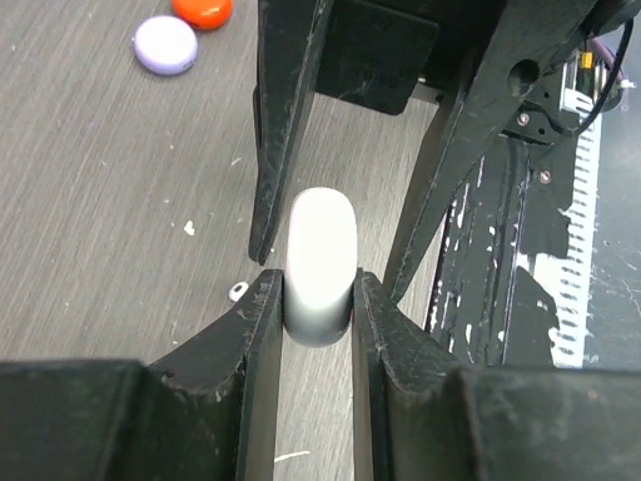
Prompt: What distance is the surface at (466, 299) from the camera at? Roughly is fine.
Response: It's about 0.39 metres away.

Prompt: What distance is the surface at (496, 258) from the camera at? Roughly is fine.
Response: It's about 0.40 metres away.

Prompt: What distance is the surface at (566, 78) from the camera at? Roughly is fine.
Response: It's about 0.47 metres away.

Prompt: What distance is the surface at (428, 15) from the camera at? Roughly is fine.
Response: It's about 0.15 metres away.

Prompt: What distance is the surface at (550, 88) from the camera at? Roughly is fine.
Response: It's about 0.45 metres away.

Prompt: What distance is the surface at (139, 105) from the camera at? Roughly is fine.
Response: It's about 0.38 metres away.

